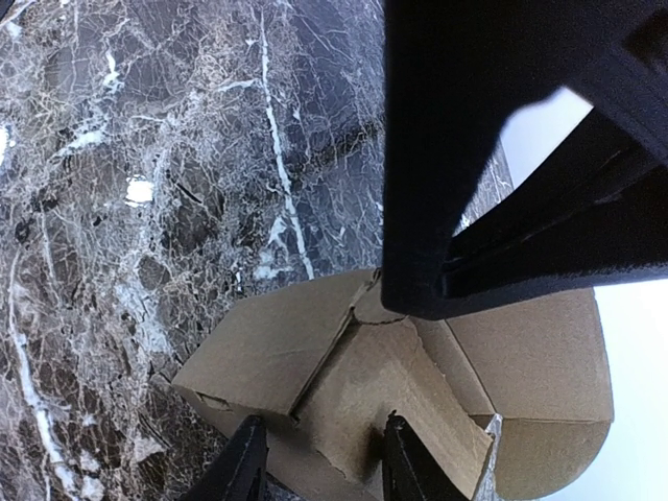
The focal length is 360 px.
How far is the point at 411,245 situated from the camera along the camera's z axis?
0.05 metres

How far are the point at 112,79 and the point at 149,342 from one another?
14.7 cm

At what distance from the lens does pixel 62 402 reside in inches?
4.61

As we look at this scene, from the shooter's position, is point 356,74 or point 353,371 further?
point 356,74

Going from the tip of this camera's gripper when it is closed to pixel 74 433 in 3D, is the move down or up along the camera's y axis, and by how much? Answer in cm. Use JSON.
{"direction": "down", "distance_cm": 2.8}

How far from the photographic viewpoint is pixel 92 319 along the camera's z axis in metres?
0.14

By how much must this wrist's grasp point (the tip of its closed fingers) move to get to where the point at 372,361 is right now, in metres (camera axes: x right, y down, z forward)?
(0.013, -0.020, 0.005)

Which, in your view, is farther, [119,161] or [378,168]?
[378,168]

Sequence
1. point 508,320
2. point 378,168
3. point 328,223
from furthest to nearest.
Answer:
point 378,168, point 328,223, point 508,320

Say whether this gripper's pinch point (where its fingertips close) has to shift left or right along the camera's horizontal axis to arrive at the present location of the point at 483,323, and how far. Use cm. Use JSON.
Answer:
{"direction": "right", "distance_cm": 5.4}

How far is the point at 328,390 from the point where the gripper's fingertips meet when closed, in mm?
18

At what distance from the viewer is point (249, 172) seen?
215 mm

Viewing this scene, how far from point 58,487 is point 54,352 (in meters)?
0.06

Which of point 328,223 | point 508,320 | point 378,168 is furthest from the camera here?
point 378,168

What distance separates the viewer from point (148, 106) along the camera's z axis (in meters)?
0.18

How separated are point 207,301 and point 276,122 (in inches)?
5.29

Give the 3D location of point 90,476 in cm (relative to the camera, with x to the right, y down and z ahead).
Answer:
(-10.4, 10.0, 11.4)

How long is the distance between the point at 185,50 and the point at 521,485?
0.31 m

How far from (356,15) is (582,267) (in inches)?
17.05

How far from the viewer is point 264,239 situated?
0.21 m

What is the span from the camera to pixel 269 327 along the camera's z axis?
0.12 metres

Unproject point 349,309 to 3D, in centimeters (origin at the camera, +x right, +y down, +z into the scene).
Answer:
(0.7, 1.7, 10.1)

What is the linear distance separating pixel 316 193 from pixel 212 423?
0.16m

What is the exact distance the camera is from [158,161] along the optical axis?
17.6 centimetres

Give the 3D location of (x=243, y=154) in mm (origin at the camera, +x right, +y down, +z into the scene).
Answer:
(-50, -60, 215)

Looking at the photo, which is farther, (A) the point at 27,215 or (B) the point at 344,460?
(A) the point at 27,215

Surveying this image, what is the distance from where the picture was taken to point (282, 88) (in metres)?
0.25
